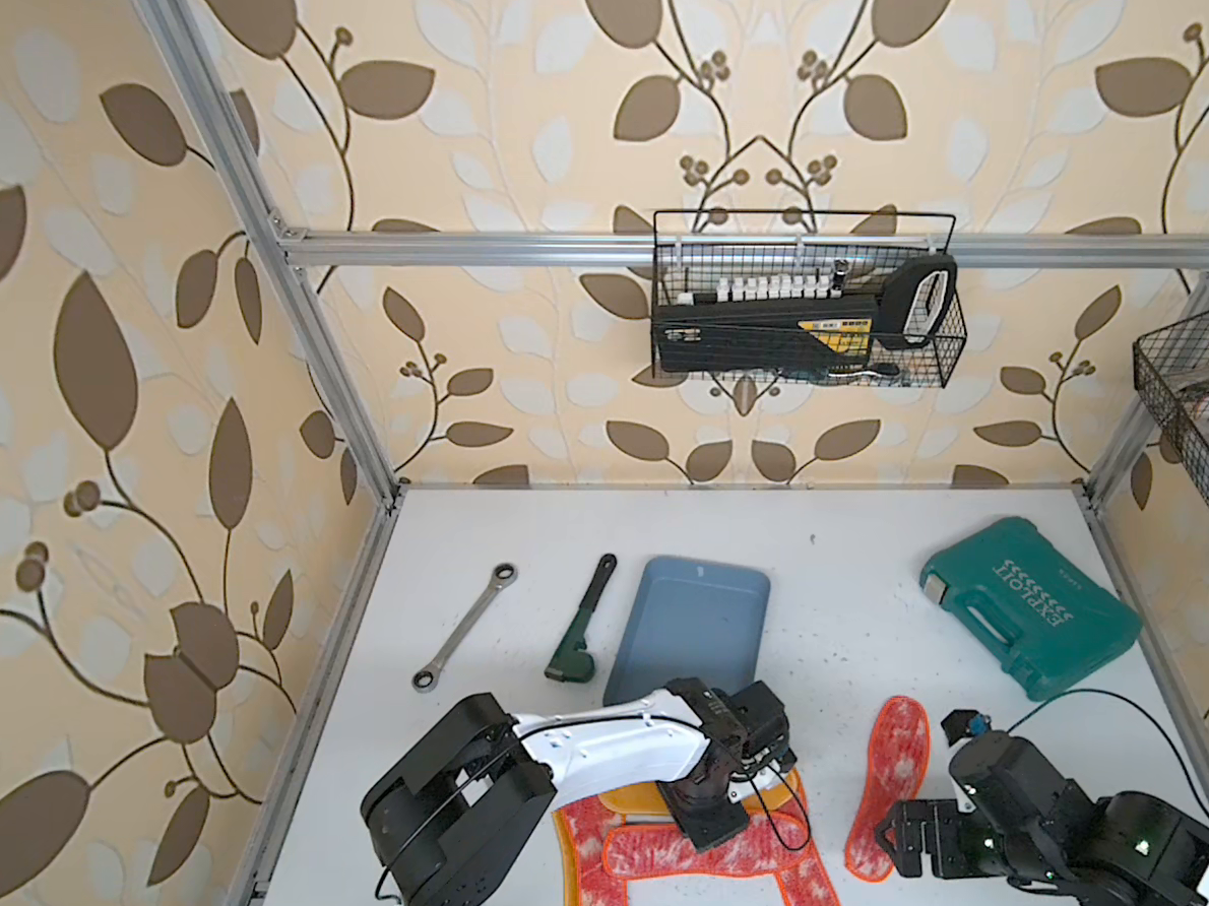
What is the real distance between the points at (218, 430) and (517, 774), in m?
0.643
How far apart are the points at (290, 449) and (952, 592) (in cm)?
92.5
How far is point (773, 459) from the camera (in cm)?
122.2
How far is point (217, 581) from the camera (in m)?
0.863
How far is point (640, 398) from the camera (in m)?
1.124
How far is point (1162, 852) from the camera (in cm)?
50.9
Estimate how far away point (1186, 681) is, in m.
1.057
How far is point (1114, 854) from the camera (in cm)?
51.2
